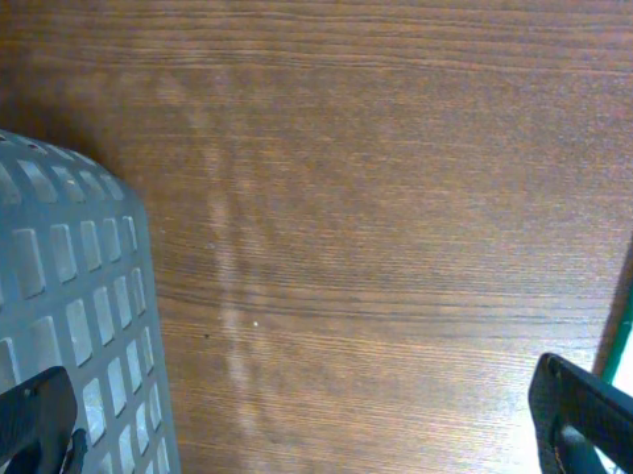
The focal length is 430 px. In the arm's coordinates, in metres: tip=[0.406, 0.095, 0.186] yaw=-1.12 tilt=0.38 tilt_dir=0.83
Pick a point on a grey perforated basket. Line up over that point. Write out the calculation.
Grey perforated basket: at (1, 263)
Spot straight below the gripper: (332, 258)
Offset right in the picture ≈ -0.107 m
Offset up in the picture ≈ 0.018 m
Picture right, in the arm's axes = (cos(yaw), sin(yaw)) = (cos(-1.12), sin(-1.12)) = (0.436, -0.900)
Picture up, in the arm's axes = (-sin(yaw), cos(yaw)) = (0.900, 0.436)
Move = offset right · picture right + offset up · picture up = -0.107 · (0.436, -0.900) + 0.018 · (0.900, 0.436) = (-0.030, 0.104) m
Target = tip + move = (0.406, 0.095) + (-0.030, 0.104) = (0.376, 0.199) m
Length of the move = √((-0.030)² + 0.104²) = 0.108 m
Lined up before the move (within 0.02 m)? 0.108 ≥ 0.02, so no
